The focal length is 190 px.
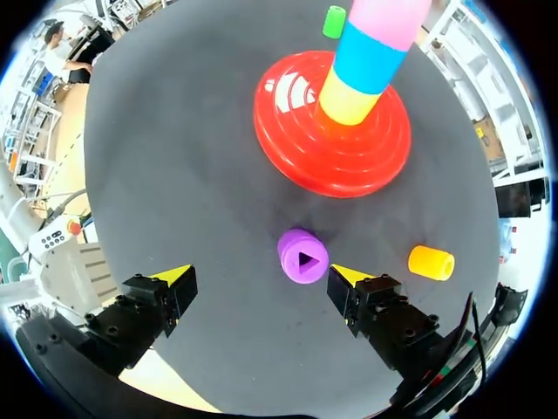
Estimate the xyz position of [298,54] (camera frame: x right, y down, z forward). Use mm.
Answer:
(33, -165, 152)

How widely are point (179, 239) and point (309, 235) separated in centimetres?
12.9

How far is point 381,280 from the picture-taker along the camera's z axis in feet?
0.226

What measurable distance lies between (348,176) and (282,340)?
6.96 inches

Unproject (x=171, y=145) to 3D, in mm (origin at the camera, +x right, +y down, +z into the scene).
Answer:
(-108, -65, 177)

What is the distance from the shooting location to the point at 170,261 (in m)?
0.170

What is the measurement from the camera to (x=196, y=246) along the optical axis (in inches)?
6.65

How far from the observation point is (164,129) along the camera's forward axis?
17.9cm

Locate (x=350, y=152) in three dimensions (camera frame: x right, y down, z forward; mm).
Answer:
(69, -43, 140)

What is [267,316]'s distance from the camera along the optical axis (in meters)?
0.160

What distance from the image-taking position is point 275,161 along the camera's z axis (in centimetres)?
16.0

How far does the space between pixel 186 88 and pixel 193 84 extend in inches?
0.41

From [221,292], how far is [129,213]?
0.475 feet

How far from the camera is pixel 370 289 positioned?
0.208 ft

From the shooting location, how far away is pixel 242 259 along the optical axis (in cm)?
16.5

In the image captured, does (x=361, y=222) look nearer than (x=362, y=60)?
No

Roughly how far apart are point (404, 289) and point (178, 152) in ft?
0.972

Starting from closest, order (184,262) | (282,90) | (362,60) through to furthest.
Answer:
(362,60) → (282,90) → (184,262)

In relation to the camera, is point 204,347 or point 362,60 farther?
point 204,347

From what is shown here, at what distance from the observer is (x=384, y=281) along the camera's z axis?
68 millimetres

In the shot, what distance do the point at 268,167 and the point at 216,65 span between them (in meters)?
0.160

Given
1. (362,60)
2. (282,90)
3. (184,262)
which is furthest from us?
(184,262)

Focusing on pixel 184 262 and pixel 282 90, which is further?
pixel 184 262
